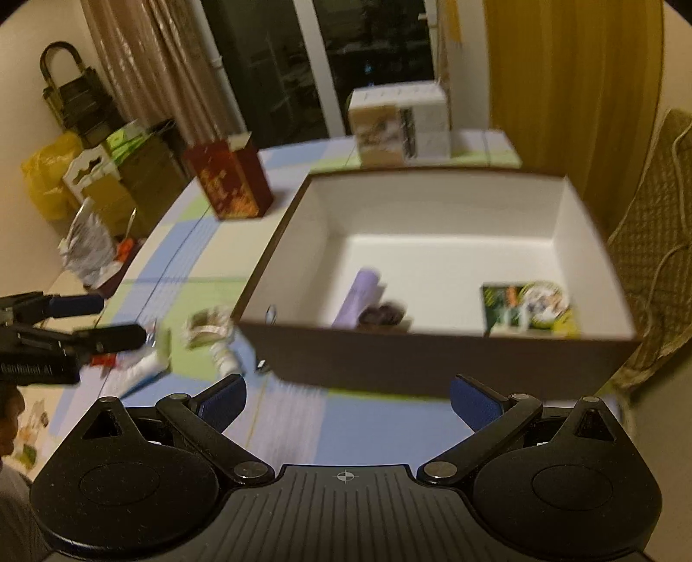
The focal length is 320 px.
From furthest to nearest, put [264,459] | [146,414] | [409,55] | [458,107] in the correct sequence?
[409,55] > [458,107] > [264,459] > [146,414]

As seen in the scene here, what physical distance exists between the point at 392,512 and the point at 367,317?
0.941 feet

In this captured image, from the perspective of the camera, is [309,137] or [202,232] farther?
[309,137]

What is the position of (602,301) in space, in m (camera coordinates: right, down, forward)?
(0.248, 0.001, 0.240)

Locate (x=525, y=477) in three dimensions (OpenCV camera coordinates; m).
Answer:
(0.035, 0.035, 0.049)

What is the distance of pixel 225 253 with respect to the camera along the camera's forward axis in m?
0.53

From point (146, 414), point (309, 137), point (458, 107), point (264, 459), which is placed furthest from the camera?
point (309, 137)

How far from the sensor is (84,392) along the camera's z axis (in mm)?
389

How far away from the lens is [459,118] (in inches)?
42.90

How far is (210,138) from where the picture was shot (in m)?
1.51

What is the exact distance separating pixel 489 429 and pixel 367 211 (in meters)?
0.40

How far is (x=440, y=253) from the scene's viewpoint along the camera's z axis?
0.42 m

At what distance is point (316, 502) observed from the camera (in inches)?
1.91

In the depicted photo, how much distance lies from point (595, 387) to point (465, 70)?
0.99m

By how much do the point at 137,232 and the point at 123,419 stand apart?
143.8cm

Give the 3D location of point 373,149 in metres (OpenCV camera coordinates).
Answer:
(0.056, -0.291, 0.579)

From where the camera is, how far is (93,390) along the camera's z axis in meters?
0.39

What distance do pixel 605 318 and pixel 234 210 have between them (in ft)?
1.93

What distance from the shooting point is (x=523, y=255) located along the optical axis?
390 mm

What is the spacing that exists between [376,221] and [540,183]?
0.762ft

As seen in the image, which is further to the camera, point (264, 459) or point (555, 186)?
point (555, 186)

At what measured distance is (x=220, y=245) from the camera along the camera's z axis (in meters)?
0.55

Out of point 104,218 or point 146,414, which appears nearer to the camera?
point 146,414
